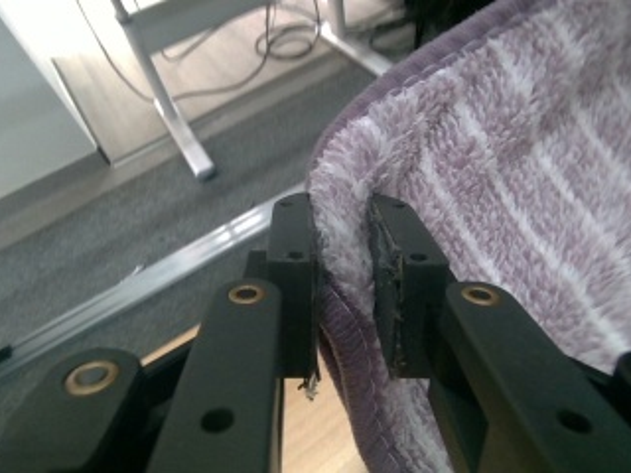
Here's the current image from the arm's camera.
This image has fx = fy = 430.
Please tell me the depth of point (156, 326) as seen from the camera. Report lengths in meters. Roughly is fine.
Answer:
1.10m or so.
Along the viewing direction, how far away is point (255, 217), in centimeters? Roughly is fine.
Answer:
I'd estimate 126cm.
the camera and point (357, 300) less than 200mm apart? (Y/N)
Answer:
Y
